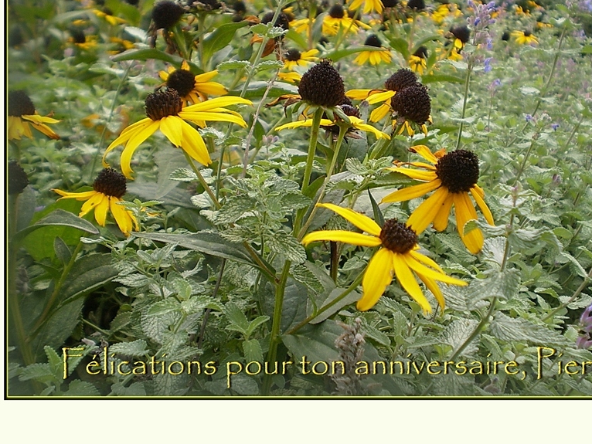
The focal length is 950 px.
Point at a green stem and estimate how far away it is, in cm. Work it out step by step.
Location: (277, 323)
Edge pixels: (264, 394), (286, 259)
Size in pixels = √((286 - 264)² + (394 - 259)²) = 137 px
True size ≈ 6.6 cm
Depth = focal length × true size / size in pixels = 950 × 6.6 / 137 = 45.8 cm
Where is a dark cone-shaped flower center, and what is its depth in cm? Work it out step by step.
Location: (458, 171)
Edge pixels: (440, 182), (478, 157)
Size in pixels = √((478 - 440)² + (182 - 157)²) = 45 px
True size ≈ 2.1 cm
Depth = focal length × true size / size in pixels = 950 × 2.1 / 45 = 44.3 cm
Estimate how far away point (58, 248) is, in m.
0.51
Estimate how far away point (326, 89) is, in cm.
42.7
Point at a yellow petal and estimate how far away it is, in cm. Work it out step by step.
Location: (343, 238)
Edge pixels: (302, 238), (381, 240)
Size in pixels = √((381 - 302)² + (240 - 238)²) = 79 px
True size ≈ 3.4 cm
Depth = focal length × true size / size in pixels = 950 × 3.4 / 79 = 40.9 cm
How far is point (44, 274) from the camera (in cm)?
51.9
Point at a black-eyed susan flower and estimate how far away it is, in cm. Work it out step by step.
Location: (389, 259)
Edge pixels: (321, 206), (444, 300)
Size in pixels = √((444 - 321)² + (300 - 206)²) = 155 px
True size ≈ 6.8 cm
Depth = focal length × true size / size in pixels = 950 × 6.8 / 155 = 41.7 cm
